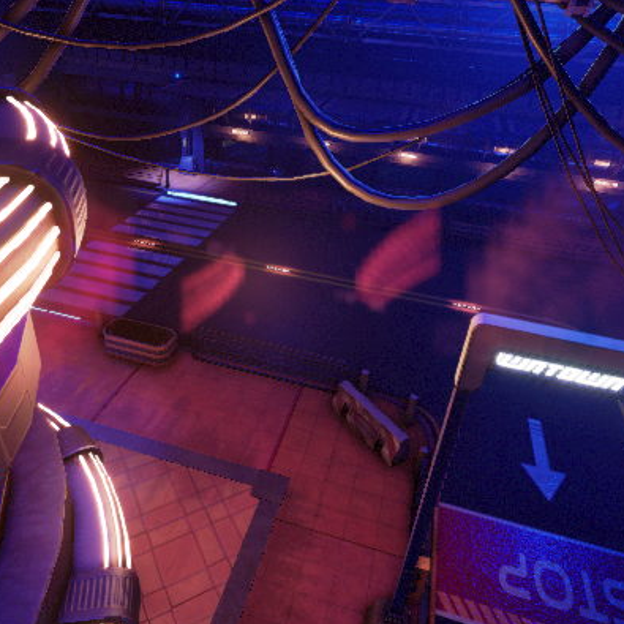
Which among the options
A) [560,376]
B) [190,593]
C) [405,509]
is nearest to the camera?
[560,376]

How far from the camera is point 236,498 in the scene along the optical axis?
1215cm

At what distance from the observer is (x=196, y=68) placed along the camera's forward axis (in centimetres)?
2824

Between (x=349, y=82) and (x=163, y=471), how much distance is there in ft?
73.5

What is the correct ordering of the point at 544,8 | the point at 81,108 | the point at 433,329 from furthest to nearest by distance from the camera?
the point at 81,108 → the point at 544,8 → the point at 433,329

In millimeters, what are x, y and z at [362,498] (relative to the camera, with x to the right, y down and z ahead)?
(1172, 4409, 12527)

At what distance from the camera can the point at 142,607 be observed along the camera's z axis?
9.98 metres

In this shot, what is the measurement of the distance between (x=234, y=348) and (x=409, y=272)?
9548mm

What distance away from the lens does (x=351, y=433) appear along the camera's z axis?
14.2 metres

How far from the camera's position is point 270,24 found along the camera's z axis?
251 inches

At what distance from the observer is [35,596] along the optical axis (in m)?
4.81

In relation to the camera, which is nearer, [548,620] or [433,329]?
[548,620]

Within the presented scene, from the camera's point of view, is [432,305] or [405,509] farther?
[432,305]

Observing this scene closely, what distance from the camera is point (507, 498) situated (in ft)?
43.3

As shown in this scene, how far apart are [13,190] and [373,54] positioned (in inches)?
1107

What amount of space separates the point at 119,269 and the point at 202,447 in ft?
34.9

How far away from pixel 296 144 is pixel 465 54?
403 inches

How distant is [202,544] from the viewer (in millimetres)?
11148

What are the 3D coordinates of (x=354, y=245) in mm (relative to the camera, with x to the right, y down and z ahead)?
(2033, -3338, 24740)

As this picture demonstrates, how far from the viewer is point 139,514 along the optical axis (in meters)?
11.6

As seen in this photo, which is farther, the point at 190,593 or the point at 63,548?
the point at 190,593

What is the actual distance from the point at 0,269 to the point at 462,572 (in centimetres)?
1178

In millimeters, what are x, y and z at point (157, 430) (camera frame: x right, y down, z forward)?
(-4173, 3116, 13613)
